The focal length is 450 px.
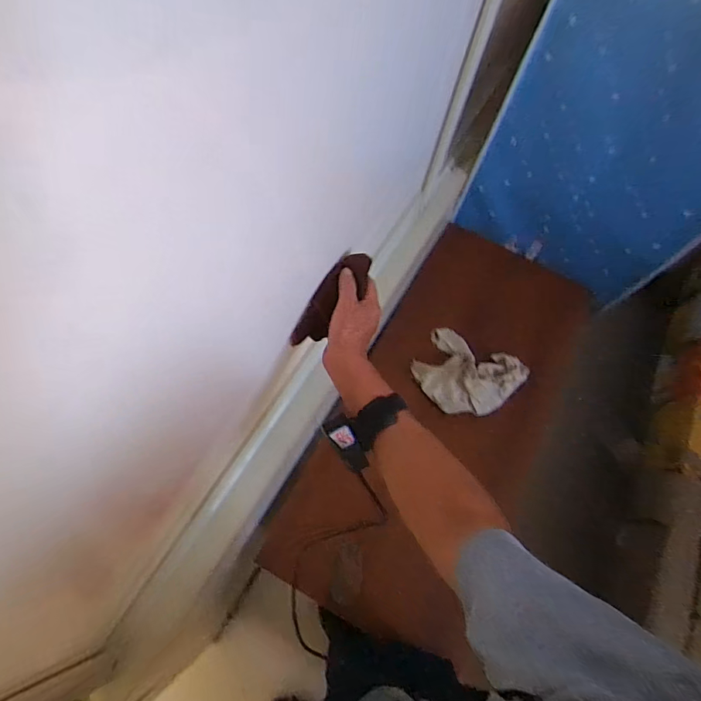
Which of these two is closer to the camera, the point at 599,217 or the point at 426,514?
the point at 426,514

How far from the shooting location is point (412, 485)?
1.644 ft

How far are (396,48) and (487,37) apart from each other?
129 mm

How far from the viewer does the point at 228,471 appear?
0.679 metres

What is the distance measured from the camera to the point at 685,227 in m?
0.739

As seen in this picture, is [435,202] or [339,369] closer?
[339,369]

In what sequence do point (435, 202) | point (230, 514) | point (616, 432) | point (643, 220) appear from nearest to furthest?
point (230, 514) → point (643, 220) → point (435, 202) → point (616, 432)

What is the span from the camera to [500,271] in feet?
4.050

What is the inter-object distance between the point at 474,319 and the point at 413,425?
0.966m

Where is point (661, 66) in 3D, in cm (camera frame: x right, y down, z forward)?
(44.8, -40.9, 64.7)

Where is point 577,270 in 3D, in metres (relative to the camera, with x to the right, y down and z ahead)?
(0.540, -0.190, 1.067)

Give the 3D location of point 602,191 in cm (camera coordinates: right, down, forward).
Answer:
(47.0, -29.7, 83.8)

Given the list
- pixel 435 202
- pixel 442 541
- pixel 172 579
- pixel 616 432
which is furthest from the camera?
pixel 616 432

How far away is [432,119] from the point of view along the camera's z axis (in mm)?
710

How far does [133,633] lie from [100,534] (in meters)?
0.136

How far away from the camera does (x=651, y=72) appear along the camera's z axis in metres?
0.669

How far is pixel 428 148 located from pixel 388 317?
35.9 cm

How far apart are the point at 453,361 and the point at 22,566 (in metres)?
0.767

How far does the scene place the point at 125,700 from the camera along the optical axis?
57.5cm

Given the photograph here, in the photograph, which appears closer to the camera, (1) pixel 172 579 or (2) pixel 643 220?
(1) pixel 172 579

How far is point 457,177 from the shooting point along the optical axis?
99.3 cm

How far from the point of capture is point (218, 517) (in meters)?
0.680

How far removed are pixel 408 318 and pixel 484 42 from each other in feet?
1.675
